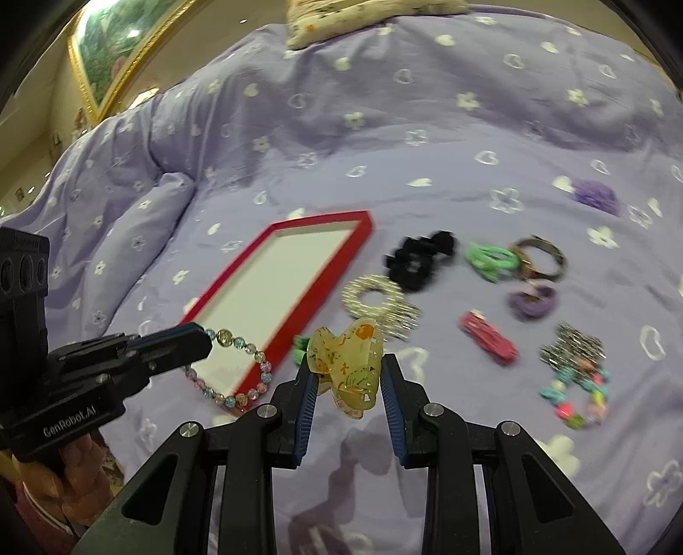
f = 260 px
The distance from the camera to the green clip at column 491, row 258 is 22.7 cm.
Of the purple bedspread at column 384, row 128 and point column 501, row 322, the camera is closer to point column 501, row 322.
Measured from the camera, the pink clip at column 489, row 342 is 18.2 cm away.
In camera coordinates, point column 488, row 350 has a depth of 18.4 cm.
Along the camera's viewing axis, the black scrunchie at column 416, row 261 is 25.9 cm out.
Of point column 181, row 238 and the red-rimmed white tray at column 274, row 284, the one nearer the lens is the red-rimmed white tray at column 274, row 284.
